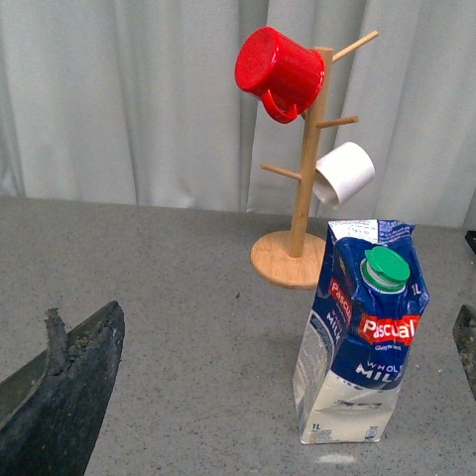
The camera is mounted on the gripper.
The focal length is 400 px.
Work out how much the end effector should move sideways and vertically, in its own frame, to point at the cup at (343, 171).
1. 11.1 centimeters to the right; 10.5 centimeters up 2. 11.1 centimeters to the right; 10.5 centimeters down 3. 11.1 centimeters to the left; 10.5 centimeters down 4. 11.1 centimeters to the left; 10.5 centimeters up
2
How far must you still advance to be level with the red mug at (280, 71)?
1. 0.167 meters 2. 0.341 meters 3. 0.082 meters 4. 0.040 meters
2
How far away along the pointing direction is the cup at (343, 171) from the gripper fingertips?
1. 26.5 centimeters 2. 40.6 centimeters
2
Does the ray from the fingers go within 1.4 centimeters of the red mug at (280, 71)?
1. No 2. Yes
1
